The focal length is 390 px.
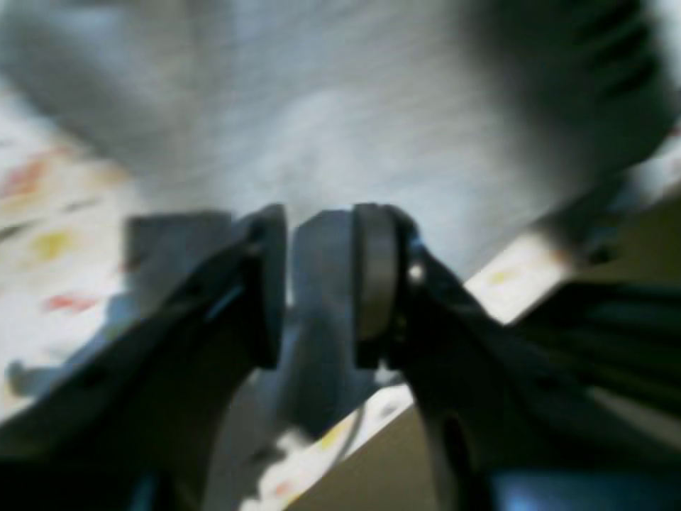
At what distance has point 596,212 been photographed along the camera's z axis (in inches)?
7.48

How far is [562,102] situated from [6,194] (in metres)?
0.258

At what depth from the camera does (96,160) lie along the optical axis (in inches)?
6.55

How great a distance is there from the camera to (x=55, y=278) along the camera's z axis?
0.165 metres

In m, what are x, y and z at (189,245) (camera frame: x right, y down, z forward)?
(-0.068, -0.004, 0.171)

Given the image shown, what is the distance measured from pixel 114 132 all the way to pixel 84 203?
3.4 centimetres

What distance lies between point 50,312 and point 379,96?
174 millimetres

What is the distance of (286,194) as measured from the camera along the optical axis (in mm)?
165

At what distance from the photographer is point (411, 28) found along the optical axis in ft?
0.585

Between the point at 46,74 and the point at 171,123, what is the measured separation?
0.057 m

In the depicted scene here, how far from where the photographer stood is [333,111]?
16.9 centimetres

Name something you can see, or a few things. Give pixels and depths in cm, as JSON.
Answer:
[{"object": "grey T-shirt", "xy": [323, 107], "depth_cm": 17.0}]

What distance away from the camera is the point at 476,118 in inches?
7.12

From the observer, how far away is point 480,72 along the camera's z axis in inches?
7.16

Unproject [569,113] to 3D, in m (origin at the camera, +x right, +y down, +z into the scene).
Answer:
(0.109, -0.068, 0.187)
